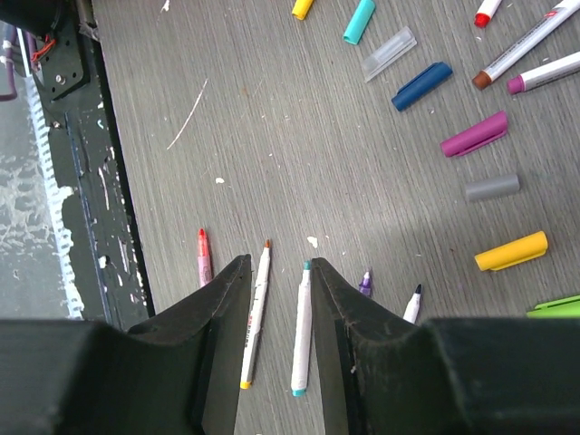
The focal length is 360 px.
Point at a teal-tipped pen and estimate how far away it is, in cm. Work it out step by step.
Location: (302, 326)
Endpoints: (298, 396), (309, 260)
Size in the image = √((309 - 298)² + (396 - 260)²) = 136 px
Real size ≈ 11.4 cm
Depth = focal length · real size / size in the image = 360 · 11.4 / 136 = 30.2 cm
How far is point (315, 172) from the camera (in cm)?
29.0
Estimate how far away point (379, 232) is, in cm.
26.9
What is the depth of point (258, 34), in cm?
30.9
